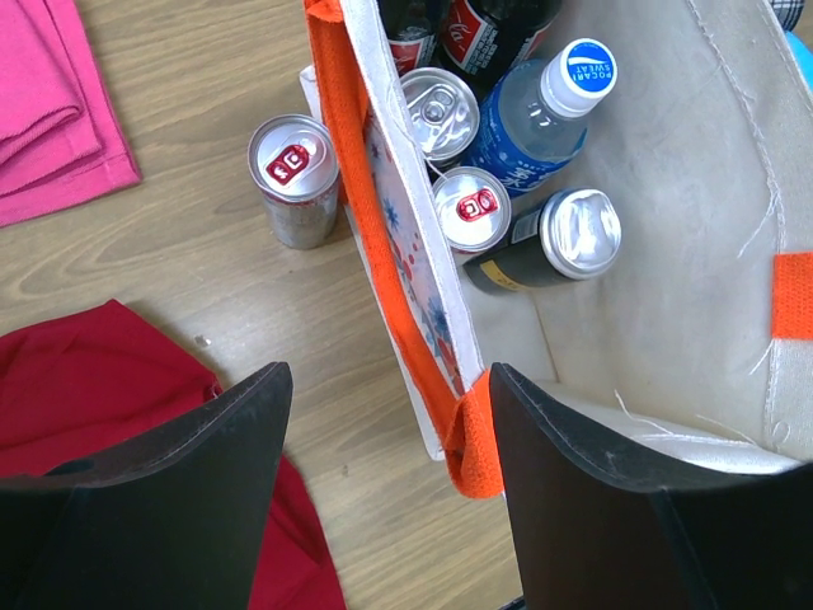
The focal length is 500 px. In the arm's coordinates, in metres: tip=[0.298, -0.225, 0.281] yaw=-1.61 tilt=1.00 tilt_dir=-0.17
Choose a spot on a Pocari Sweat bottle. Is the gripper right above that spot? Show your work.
Pocari Sweat bottle: pixel (531, 132)
Going straight down, the gripper lands at: (342, 370)
Offset right in the picture ≈ 0.092 m
Offset up in the picture ≈ 0.128 m
Picture right, in the arm's axes = (cos(yaw), sin(yaw)) = (cos(-1.61), sin(-1.61)) = (-0.039, -0.999)
Picture up, in the arm's axes = (-sin(yaw), cos(yaw)) = (0.999, -0.039)
Move = offset right * picture right + offset up * picture up = 0.092 * (-0.039, -0.999) + 0.128 * (0.999, -0.039) = (0.124, -0.097) m
Target = tip + move = (0.298, -0.225) + (0.124, -0.097) = (0.422, -0.322) m
Distance to move = sqrt(0.124^2 + (-0.097)^2) = 0.157 m
Lined up (within 0.02 m)? 0.157 >= 0.02, so no
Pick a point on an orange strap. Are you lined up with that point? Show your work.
Orange strap: pixel (464, 426)
Going straight down, the gripper lands at: (342, 370)
Offset right in the picture ≈ 0.031 m
Offset up in the picture ≈ -0.019 m
Picture right, in the arm's axes = (cos(yaw), sin(yaw)) = (cos(-1.61), sin(-1.61)) = (-0.039, -0.999)
Picture up, in the arm's axes = (-sin(yaw), cos(yaw)) = (0.999, -0.039)
Move = offset right * picture right + offset up * picture up = 0.031 * (-0.039, -0.999) + (-0.019) * (0.999, -0.039) = (-0.020, -0.030) m
Target = tip + move = (0.298, -0.225) + (-0.020, -0.030) = (0.278, -0.255) m
Distance to move = sqrt((-0.020)^2 + (-0.030)^2) = 0.036 m
Lined up (within 0.02 m)? 0.036 >= 0.02, so no
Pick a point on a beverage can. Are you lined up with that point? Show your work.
Beverage can: pixel (445, 113)
Going straight down, the gripper lands at: (342, 370)
Offset right in the picture ≈ 0.049 m
Offset up in the picture ≈ 0.146 m
Picture right, in the arm's axes = (cos(yaw), sin(yaw)) = (cos(-1.61), sin(-1.61)) = (-0.039, -0.999)
Picture up, in the arm's axes = (-sin(yaw), cos(yaw)) = (0.999, -0.039)
Move = offset right * picture right + offset up * picture up = 0.049 * (-0.039, -0.999) + 0.146 * (0.999, -0.039) = (0.144, -0.055) m
Target = tip + move = (0.298, -0.225) + (0.144, -0.055) = (0.442, -0.280) m
Distance to move = sqrt(0.144^2 + (-0.055)^2) = 0.154 m
Lined up (within 0.02 m)? 0.154 >= 0.02, so no
